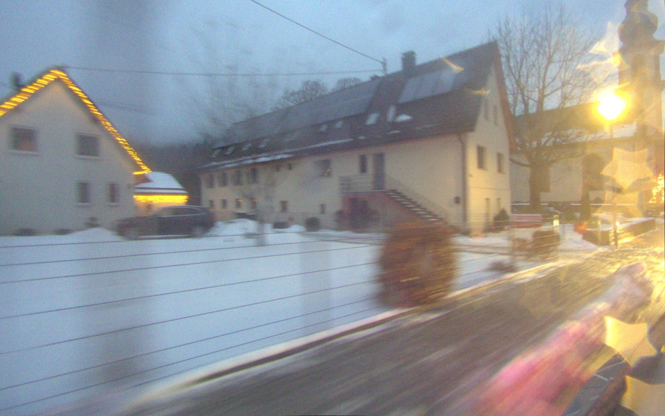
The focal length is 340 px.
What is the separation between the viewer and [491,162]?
1895cm

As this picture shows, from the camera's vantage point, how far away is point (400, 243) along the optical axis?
4.48 m

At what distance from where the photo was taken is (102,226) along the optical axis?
66.9 feet

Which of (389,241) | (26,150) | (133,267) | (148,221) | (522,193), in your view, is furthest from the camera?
(522,193)

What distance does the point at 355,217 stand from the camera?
20.7 metres

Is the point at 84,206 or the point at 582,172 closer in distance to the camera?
the point at 84,206

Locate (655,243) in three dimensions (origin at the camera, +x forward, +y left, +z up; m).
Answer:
(12.06, -11.48, -1.33)

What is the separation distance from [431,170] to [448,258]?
10.3m

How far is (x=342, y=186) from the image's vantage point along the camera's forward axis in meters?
21.1

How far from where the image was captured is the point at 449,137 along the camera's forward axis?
56.1 feet

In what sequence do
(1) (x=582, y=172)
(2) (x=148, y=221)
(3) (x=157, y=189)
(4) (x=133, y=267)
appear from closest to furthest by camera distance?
(4) (x=133, y=267)
(2) (x=148, y=221)
(3) (x=157, y=189)
(1) (x=582, y=172)

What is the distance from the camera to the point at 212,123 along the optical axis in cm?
978

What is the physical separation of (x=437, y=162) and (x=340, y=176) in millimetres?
6418

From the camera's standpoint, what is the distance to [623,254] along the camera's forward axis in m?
9.52

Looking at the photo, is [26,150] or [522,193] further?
[522,193]

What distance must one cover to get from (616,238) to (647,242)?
1.46 meters

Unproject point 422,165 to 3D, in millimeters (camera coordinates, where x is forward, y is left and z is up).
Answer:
(18088, -4970, 1932)

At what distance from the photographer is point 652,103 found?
41118 millimetres

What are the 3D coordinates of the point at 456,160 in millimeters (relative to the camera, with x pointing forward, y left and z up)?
(16876, -6308, 2045)

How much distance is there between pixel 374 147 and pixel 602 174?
37835 millimetres

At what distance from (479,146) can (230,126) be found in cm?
1354

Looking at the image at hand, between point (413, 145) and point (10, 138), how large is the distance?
2081cm

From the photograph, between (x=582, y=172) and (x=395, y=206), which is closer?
(x=395, y=206)
